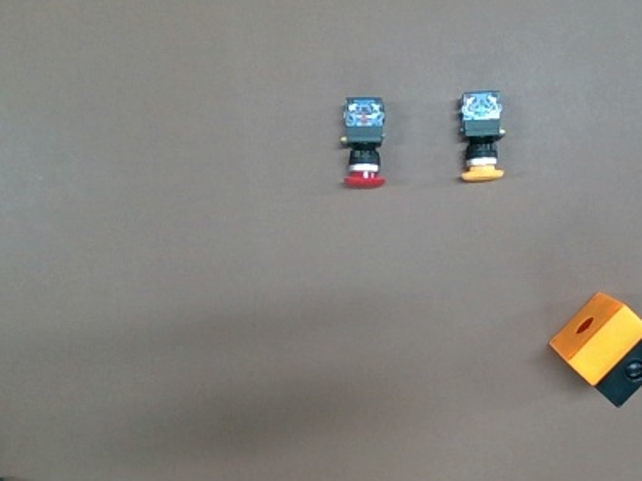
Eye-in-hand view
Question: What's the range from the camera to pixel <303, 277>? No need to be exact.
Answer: 62 centimetres

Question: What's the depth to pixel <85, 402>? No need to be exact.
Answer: 66 centimetres

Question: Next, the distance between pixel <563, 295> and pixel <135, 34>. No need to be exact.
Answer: 47 centimetres

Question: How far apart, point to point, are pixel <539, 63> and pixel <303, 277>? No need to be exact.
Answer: 30 centimetres

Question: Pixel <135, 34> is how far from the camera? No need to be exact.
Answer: 62 centimetres

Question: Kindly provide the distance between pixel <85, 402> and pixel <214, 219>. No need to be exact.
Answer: 23 centimetres

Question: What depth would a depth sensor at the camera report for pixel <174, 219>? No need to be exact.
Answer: 63 centimetres

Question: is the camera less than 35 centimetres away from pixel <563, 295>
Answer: no

